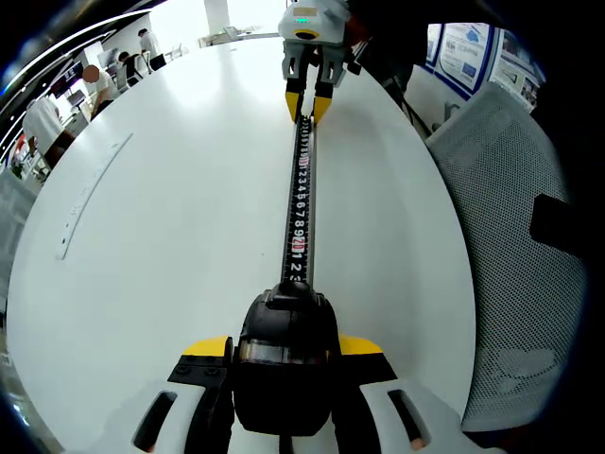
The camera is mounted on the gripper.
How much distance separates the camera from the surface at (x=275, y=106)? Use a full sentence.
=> Looking through the camera, the surface at (x=275, y=106) is about 29.2 centimetres away.
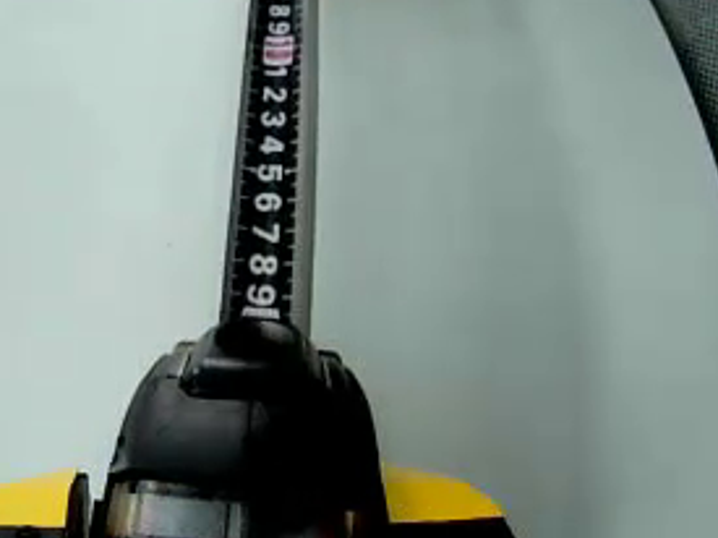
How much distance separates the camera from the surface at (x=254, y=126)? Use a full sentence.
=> Looking through the camera, the surface at (x=254, y=126) is about 17.9 centimetres away.
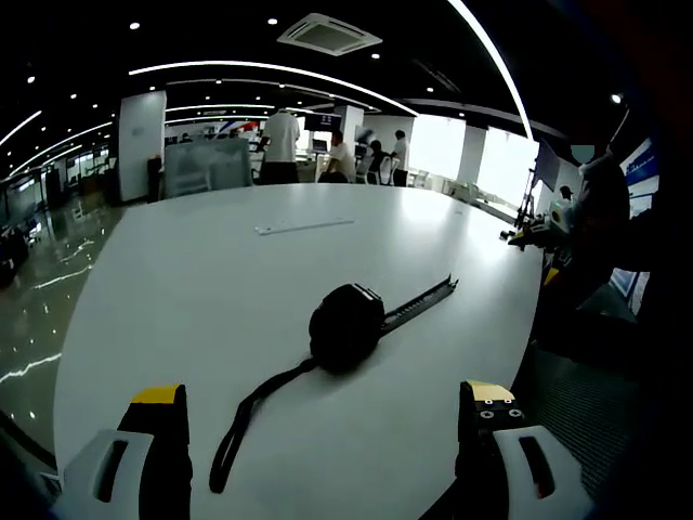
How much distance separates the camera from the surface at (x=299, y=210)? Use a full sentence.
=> Looking through the camera, the surface at (x=299, y=210) is about 72.8 centimetres away.
